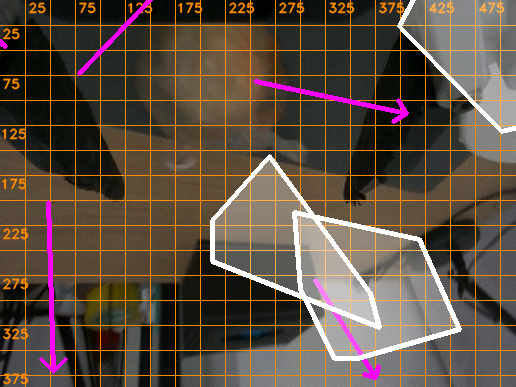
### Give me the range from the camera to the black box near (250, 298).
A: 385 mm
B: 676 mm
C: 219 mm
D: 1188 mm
A

